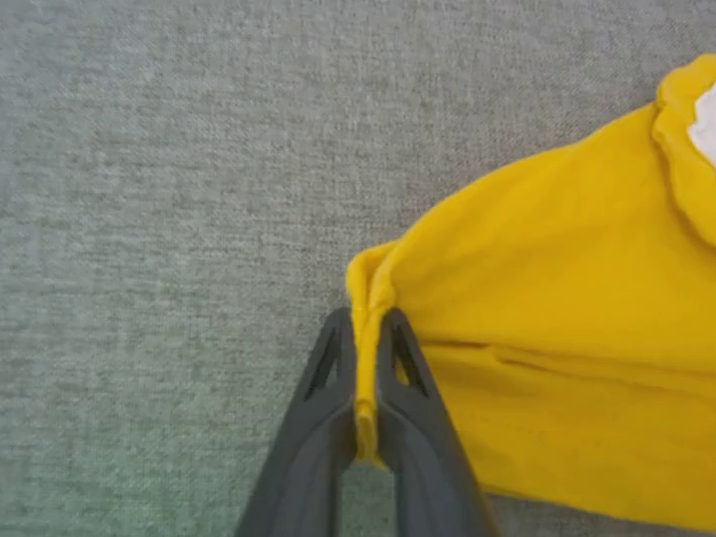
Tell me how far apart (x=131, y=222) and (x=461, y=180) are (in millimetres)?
72

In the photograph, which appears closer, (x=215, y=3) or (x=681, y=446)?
(x=681, y=446)

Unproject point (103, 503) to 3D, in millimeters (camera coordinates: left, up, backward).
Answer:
(46, -43, -92)

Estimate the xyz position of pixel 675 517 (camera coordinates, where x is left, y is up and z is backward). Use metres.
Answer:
(-0.064, -0.051, -0.096)

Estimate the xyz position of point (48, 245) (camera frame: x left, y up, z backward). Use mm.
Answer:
(62, 5, -101)

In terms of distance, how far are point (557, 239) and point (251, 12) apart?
93mm

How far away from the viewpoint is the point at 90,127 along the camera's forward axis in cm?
10.9

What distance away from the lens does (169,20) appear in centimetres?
12.0

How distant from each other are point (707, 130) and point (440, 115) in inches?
2.67

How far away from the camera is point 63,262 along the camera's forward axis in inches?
3.96

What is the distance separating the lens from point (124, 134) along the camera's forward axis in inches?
4.29

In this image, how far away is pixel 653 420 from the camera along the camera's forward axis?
0.102 meters

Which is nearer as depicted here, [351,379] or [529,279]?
[351,379]

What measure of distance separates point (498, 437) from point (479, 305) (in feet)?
0.087

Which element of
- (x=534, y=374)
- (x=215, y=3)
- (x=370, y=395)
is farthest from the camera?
(x=215, y=3)

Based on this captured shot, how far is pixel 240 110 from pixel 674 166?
0.103 metres

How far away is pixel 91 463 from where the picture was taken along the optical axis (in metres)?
0.093

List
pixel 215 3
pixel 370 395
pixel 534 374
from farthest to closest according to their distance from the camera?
pixel 215 3
pixel 534 374
pixel 370 395

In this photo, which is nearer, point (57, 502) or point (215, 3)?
point (57, 502)

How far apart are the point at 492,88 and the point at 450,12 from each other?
0.026 metres

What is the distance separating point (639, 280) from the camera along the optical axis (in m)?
0.107

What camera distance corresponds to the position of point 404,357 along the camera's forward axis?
86mm

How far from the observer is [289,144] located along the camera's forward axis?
11.1 cm
